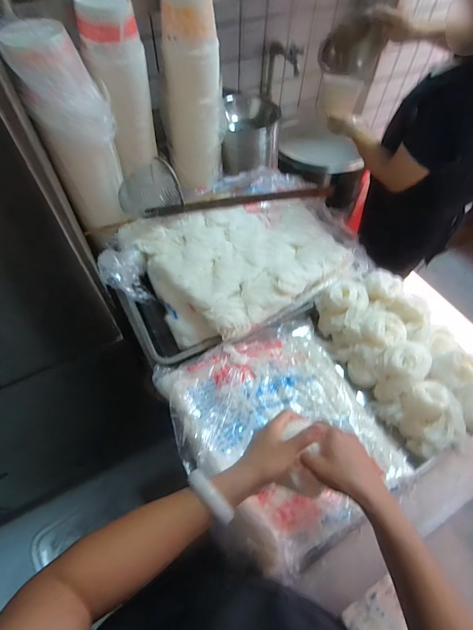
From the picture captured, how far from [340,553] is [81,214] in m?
0.888

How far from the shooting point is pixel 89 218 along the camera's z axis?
817 mm

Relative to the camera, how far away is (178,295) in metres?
0.719

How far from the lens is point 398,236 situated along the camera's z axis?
3.252ft

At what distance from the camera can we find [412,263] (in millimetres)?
1075

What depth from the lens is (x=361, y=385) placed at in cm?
70.1

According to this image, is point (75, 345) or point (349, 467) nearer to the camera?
point (349, 467)

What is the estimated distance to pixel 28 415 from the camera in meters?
0.894

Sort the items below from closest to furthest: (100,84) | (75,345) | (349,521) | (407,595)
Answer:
1. (407,595)
2. (349,521)
3. (100,84)
4. (75,345)

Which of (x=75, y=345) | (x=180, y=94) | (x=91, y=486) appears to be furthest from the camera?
(x=91, y=486)

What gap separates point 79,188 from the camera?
74.8cm

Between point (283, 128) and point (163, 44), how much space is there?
832 mm

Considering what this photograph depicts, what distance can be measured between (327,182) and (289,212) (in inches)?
18.90

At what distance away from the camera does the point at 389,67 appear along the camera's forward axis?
124.4 centimetres

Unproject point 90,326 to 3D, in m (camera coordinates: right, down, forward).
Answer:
(-0.428, 0.034, 0.961)

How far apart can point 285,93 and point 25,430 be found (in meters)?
1.467

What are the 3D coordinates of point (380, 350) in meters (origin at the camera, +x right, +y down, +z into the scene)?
(0.289, 0.072, 0.662)

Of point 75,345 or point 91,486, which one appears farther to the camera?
point 91,486

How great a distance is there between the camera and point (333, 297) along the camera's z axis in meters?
0.719

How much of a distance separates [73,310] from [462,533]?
1639mm

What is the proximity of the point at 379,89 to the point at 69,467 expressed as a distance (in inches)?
71.60

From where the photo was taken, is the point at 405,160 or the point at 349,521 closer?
the point at 349,521

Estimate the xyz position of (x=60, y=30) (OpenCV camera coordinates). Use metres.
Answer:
(-0.292, -0.471, 0.545)
